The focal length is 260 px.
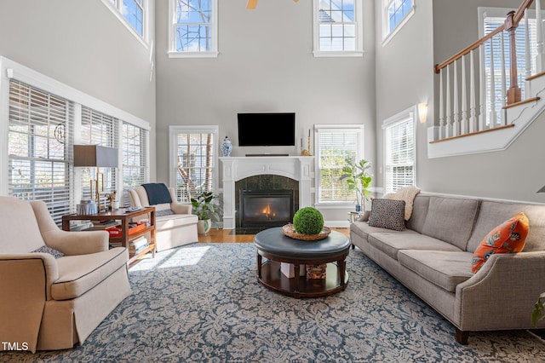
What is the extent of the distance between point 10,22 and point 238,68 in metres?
3.86

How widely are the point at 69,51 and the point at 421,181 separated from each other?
517 cm

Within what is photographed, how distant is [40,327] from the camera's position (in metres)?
1.76

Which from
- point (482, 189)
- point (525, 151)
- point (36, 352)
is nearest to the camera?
point (36, 352)

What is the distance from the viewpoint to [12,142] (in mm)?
2549

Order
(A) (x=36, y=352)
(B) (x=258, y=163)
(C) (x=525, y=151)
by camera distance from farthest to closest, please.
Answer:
(B) (x=258, y=163) > (C) (x=525, y=151) > (A) (x=36, y=352)

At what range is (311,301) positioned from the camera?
2.46 metres

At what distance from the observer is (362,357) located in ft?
5.61

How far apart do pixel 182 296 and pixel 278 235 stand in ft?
3.80

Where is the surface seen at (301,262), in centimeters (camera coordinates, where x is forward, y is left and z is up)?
(241, -27, -74)

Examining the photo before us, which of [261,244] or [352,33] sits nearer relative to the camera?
[261,244]

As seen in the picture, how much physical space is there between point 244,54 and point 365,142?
130 inches

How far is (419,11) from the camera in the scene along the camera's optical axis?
411 centimetres

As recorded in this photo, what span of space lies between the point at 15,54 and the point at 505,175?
16.4 feet

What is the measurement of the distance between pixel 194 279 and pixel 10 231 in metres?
1.65

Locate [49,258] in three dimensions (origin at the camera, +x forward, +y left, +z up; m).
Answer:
(1.77, 1.50, -0.52)

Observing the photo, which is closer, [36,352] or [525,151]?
[36,352]

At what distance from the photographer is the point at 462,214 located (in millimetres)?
2768

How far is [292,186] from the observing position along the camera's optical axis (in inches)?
227

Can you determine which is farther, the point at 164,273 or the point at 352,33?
the point at 352,33

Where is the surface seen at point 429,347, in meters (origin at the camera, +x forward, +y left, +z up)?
(1.80, -1.07, -1.13)

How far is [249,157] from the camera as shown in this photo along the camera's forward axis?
5641 mm

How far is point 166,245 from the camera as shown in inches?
162
